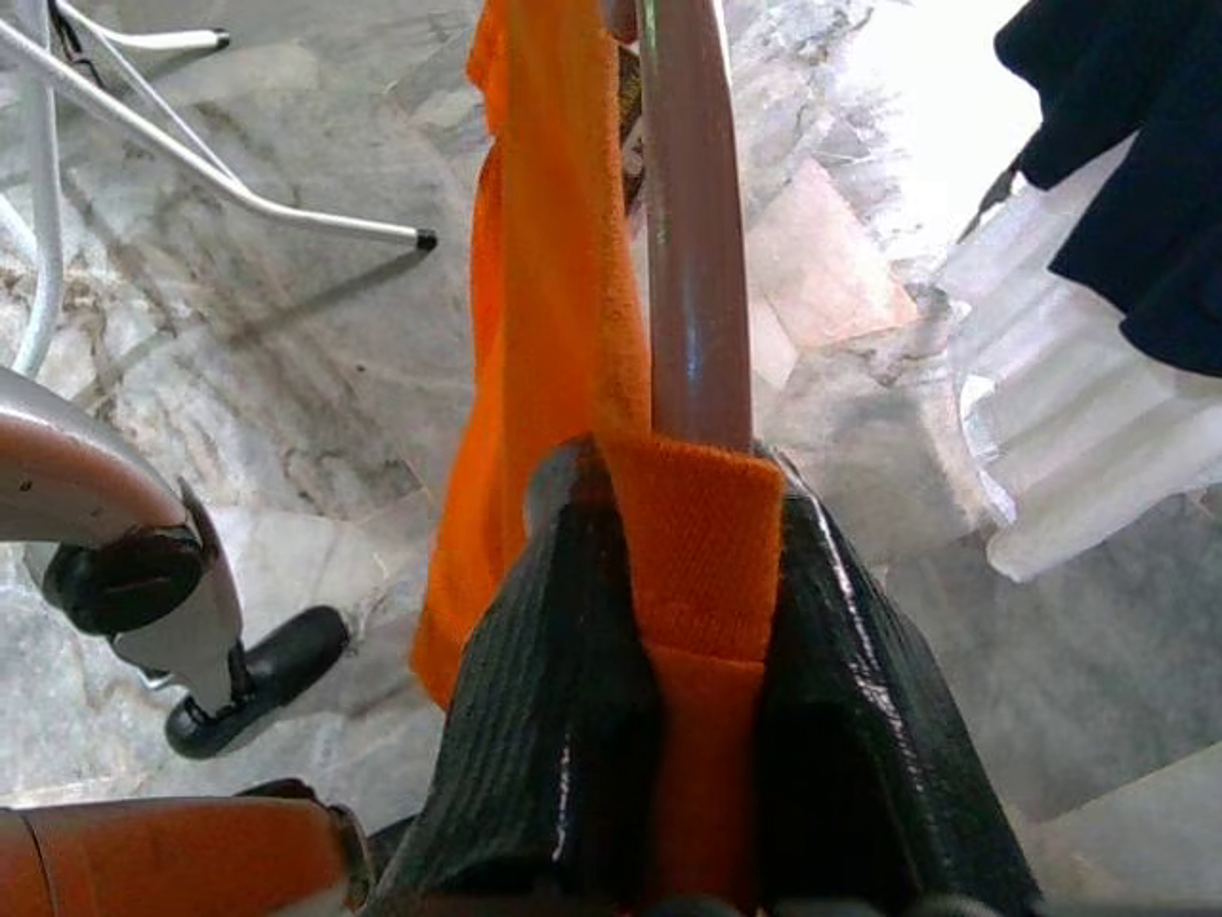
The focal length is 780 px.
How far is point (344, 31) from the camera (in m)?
1.277
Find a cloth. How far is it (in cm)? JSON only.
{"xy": [1089, 430], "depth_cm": 77.4}
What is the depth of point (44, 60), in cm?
66.5
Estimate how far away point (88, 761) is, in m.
0.758
